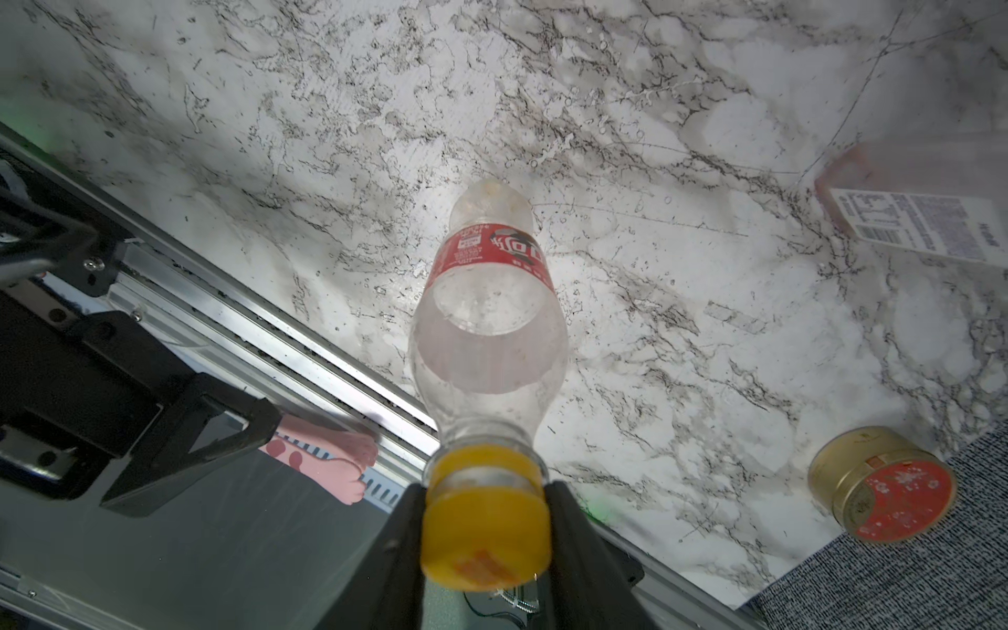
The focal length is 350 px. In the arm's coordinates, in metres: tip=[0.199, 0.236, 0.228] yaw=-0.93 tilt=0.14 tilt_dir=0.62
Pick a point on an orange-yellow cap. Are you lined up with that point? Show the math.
Orange-yellow cap: pixel (486, 534)
Spot straight below the gripper: (493, 506)
Error right in the image: about -0.002 m
Error up in the image: about 0.016 m, after correcting for the viewing angle (in raw pixels, the point is below the landing spot)
Image right, in the arm's axes = (cos(yaw), sin(yaw)) = (cos(-0.93), sin(-0.93)) = (0.598, -0.802)
Image up, in the arm's axes = (-sin(yaw), cos(yaw)) = (0.802, 0.598)
Move = error right * image right + error up * image up = -0.002 * (0.598, -0.802) + 0.016 * (0.802, 0.598) = (0.012, 0.011) m
Goal = tip + move = (0.199, 0.236) + (0.012, 0.011) = (0.211, 0.247) m
Distance to move = sqrt(0.012^2 + 0.011^2) = 0.016 m
Lined up (within 0.02 m)? 0.016 < 0.02, so yes
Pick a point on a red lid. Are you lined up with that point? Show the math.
Red lid: pixel (881, 486)
Spot straight below the gripper: (493, 506)
Error right in the image: about 0.350 m
Error up in the image: about -0.163 m, after correcting for the viewing angle (in raw pixels, the point is above the landing spot)
Image right, in the arm's axes = (cos(yaw), sin(yaw)) = (cos(-0.93), sin(-0.93)) = (0.598, -0.802)
Image up, in the arm's axes = (-sin(yaw), cos(yaw)) = (0.802, 0.598)
Move = error right * image right + error up * image up = 0.350 * (0.598, -0.802) + (-0.163) * (0.802, 0.598) = (0.079, -0.378) m
Goal = tip + move = (0.199, 0.236) + (0.079, -0.378) = (0.278, -0.142) m
Distance to move = sqrt(0.079^2 + (-0.378)^2) = 0.386 m
Lined up (within 0.02 m)? 0.386 >= 0.02, so no
